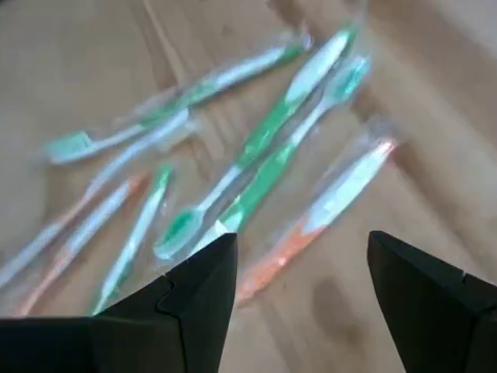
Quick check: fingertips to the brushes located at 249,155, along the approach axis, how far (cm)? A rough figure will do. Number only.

10

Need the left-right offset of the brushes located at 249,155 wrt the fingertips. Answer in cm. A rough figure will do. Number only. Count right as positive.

-3

